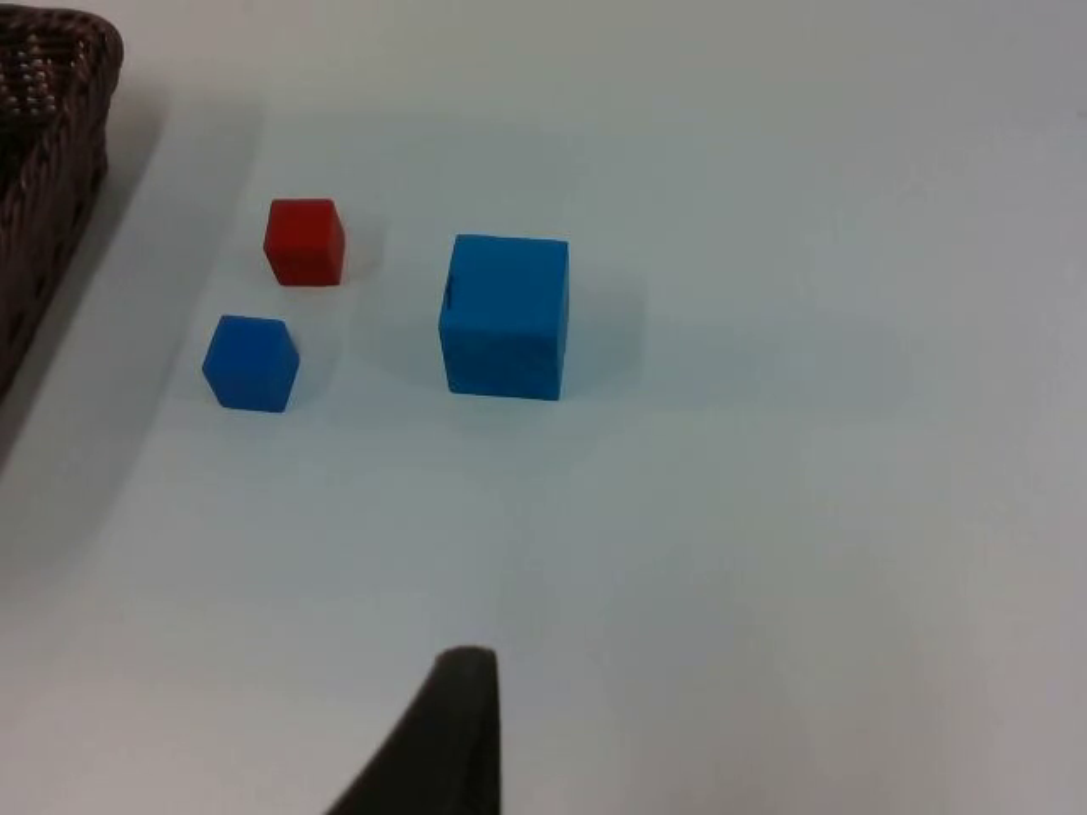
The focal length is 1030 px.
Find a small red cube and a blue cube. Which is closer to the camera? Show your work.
Small red cube: pixel (303, 238), depth ≈ 47.6 cm
Blue cube: pixel (506, 287), depth ≈ 42.4 cm
Comparison: 42.4 < 47.6
Closer: blue cube
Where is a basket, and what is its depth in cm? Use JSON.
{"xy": [58, 55], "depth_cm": 50.0}
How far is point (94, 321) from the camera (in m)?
0.48
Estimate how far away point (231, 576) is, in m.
0.40
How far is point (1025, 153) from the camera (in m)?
0.55
